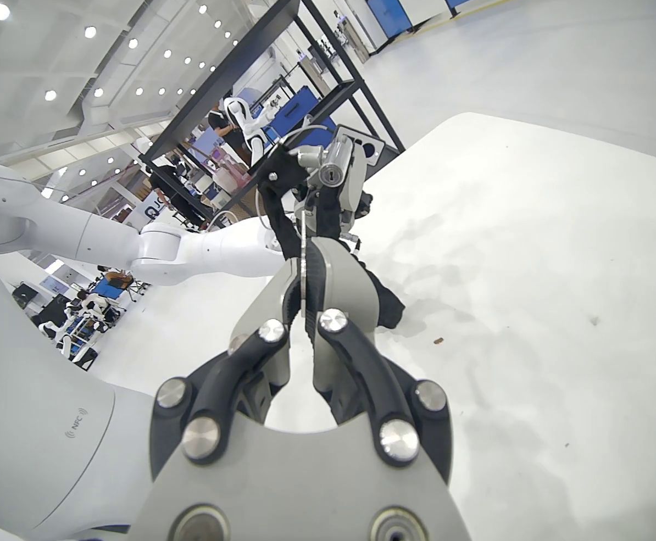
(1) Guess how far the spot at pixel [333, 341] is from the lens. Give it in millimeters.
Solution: I'd say 83 millimeters.
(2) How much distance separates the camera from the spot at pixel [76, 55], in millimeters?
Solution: 2815 millimeters.
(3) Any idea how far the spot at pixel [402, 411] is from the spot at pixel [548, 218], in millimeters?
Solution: They're about 344 millimeters apart.
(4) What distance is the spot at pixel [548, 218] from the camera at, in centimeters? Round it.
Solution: Depth: 30 centimeters.
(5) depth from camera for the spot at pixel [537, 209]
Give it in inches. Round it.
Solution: Estimated at 12 inches.
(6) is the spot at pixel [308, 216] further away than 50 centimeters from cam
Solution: nope
